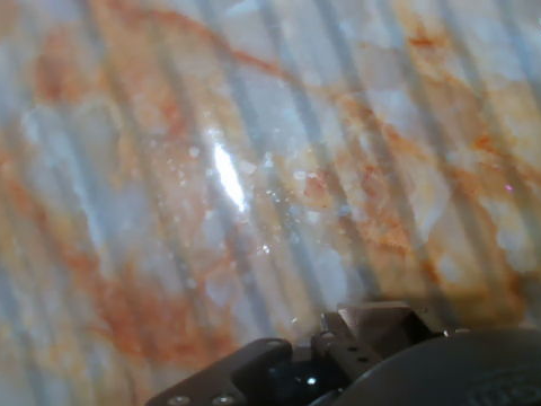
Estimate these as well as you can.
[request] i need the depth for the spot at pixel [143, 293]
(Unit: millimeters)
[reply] 406 millimeters
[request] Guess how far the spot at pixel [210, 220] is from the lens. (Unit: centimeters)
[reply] 40.7 centimeters
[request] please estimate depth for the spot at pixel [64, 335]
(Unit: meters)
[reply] 0.407 meters
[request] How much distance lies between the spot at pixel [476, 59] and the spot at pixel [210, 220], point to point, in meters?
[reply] 0.249 meters
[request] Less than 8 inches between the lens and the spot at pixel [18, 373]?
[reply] No
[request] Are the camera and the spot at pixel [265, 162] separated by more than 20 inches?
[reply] No
